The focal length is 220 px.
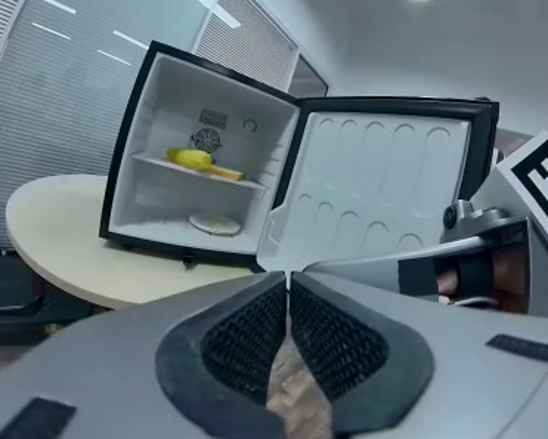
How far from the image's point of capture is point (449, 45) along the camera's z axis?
5.391 ft

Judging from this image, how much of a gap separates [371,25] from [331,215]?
3.40 m

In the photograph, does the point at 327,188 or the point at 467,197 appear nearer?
the point at 467,197

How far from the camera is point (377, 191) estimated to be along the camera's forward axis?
375 millimetres

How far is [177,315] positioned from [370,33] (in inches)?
142.28

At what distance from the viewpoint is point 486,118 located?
0.725ft

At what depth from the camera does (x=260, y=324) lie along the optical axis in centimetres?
10.0

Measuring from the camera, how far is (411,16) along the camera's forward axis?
1795 millimetres

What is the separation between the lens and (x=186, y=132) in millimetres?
621

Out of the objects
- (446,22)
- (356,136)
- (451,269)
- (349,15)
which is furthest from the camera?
(349,15)

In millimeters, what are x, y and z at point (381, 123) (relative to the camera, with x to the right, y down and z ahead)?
(201, -170, 358)

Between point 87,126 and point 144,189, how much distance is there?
2.959ft

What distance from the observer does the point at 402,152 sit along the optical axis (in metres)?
0.34

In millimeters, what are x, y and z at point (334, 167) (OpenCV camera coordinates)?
(124, -103, 437)

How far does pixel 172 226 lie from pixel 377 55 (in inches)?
125.74

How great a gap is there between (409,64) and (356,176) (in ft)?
9.36

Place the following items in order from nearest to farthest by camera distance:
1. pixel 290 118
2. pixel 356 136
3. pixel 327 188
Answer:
pixel 356 136 < pixel 327 188 < pixel 290 118

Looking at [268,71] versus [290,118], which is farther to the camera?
[268,71]

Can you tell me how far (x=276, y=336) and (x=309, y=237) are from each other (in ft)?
1.24

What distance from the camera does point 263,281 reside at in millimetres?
108

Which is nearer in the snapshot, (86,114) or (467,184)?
(467,184)

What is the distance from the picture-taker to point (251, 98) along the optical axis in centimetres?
51.8

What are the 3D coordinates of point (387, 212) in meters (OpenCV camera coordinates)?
(0.194, -0.006, 0.361)
